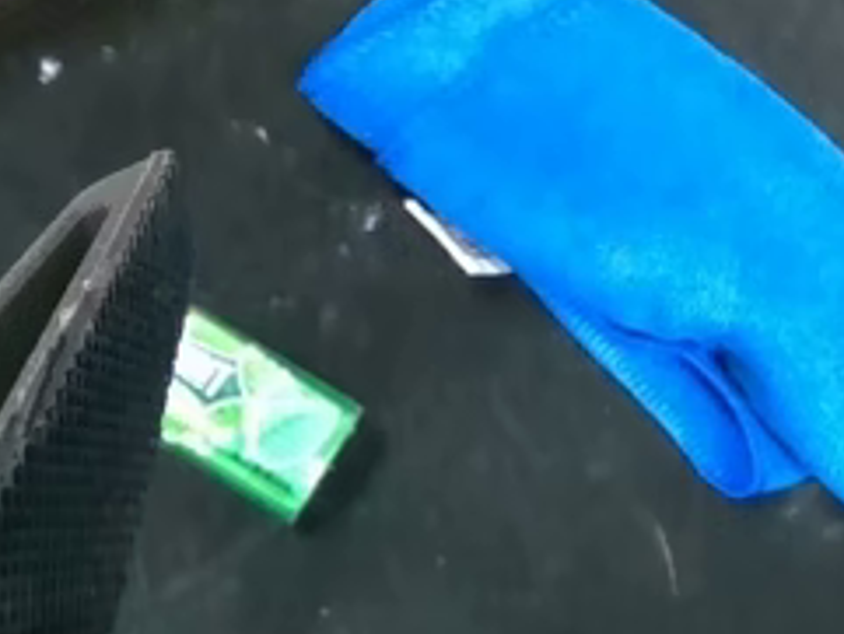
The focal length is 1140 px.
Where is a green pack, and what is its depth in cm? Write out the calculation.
Location: (264, 422)
Opposite edges: (209, 468), (280, 359)
Apparent size = sqrt((280 - 209)^2 + (468 - 359)^2) = 130 px
True size ≈ 2.8 cm
Depth = focal length * true size / apparent size = 1140 * 2.8 / 130 = 24.6 cm
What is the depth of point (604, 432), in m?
0.295
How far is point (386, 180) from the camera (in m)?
0.306
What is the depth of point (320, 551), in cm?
26.7
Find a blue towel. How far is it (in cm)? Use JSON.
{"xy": [838, 352], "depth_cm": 26.0}
